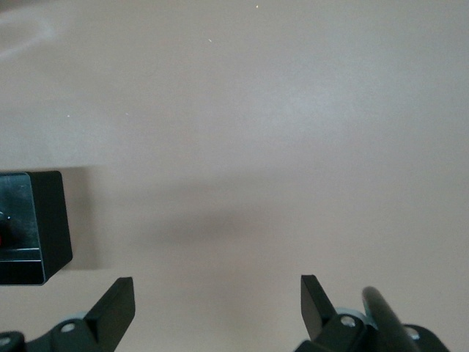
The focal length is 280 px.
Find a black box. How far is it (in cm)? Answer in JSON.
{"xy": [38, 225], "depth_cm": 56.3}
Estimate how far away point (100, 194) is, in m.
0.660
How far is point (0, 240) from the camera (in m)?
0.677
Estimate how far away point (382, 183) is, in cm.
59.1
